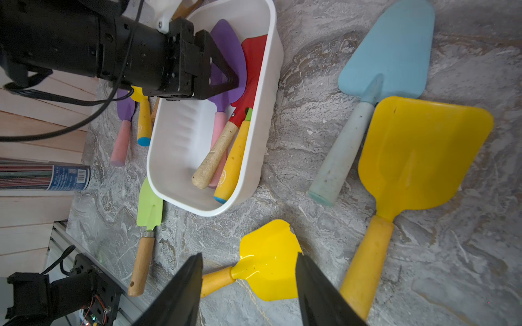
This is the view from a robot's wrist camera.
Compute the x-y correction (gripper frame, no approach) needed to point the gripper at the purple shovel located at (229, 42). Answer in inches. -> left: 1.3, up: 4.4
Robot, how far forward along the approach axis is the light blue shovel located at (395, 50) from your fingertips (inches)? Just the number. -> 5.7
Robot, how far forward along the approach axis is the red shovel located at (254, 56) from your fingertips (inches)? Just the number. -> 8.7
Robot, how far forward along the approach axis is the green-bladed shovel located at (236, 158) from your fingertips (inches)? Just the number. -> 5.5
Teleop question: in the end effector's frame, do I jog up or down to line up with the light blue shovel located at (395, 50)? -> up
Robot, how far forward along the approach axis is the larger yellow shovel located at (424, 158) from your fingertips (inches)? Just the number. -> 3.2
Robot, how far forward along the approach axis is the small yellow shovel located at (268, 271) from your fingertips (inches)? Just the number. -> 3.0
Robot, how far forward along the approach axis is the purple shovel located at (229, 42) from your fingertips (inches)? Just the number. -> 9.3
